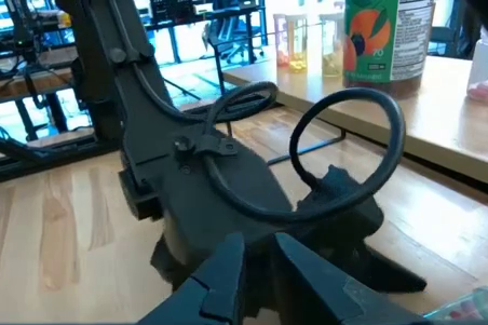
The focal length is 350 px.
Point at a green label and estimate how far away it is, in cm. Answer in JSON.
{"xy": [376, 21], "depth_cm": 25.3}
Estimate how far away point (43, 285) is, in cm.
35.8
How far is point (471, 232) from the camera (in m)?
0.35
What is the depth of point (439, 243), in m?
0.34
